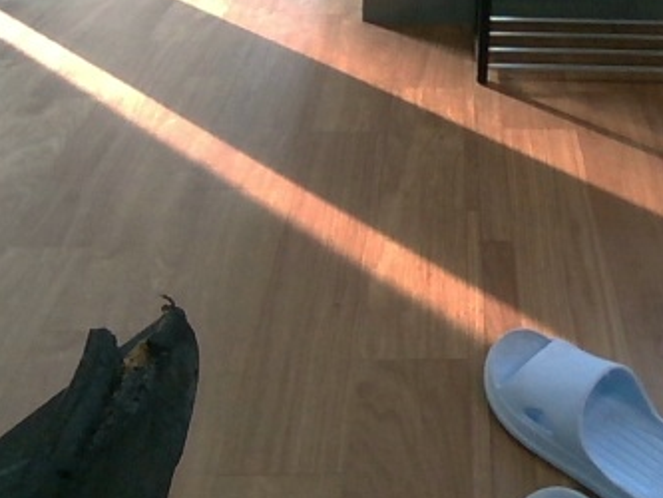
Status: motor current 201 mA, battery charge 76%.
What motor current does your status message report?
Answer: My status message reports a motor current of 201 mA.
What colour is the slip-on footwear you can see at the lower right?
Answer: Light blue
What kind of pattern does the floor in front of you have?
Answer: The floor has a brown wood-grain pattern laid out in planks.
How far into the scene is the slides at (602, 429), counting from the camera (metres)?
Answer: 0.660 m
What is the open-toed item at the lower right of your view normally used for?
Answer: It is normally worn on a foot for walking around.
